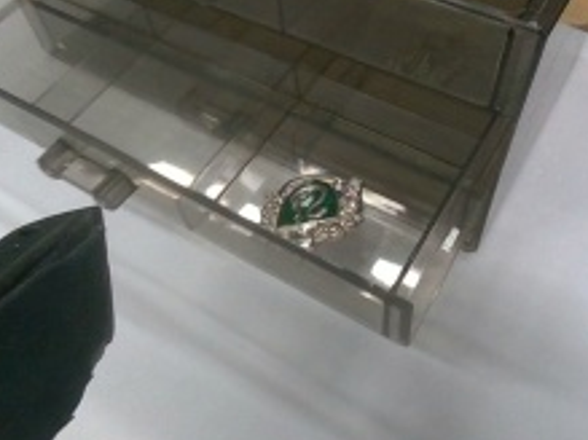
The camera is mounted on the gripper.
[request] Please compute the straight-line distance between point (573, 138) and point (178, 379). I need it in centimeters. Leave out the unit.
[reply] 18.8
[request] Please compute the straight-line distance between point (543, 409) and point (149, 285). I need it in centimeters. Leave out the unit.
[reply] 14.5
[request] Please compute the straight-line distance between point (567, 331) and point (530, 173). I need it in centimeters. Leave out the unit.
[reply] 7.0
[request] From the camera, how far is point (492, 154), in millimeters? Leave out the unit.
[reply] 165
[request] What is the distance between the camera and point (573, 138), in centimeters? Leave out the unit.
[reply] 24.4
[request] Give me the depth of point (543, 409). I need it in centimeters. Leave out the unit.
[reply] 18.5
